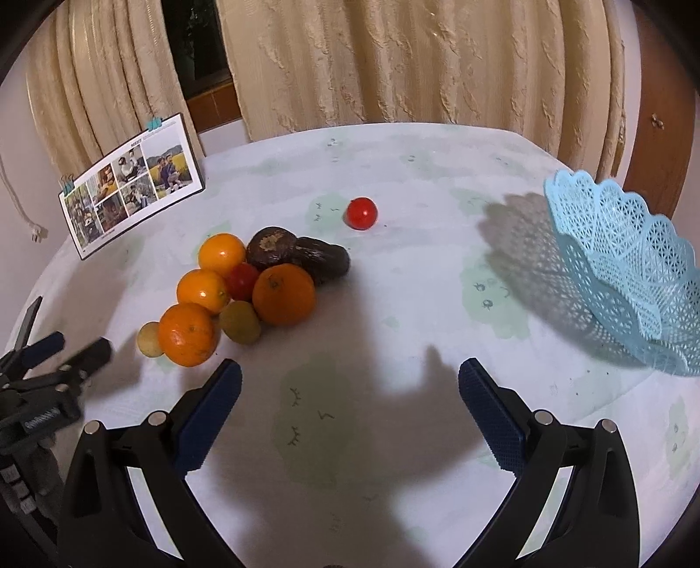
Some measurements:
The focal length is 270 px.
If you cut the photo vertically between the cherry tomato seen at x=361, y=213 and the red tomato seen at x=241, y=278, would the red tomato seen at x=241, y=278 be on the right-hand piece? no
From the camera's view, the space between the red tomato seen at x=241, y=278 and the cherry tomato seen at x=361, y=213 lies on which side of the red tomato seen at x=241, y=278, right or left? right
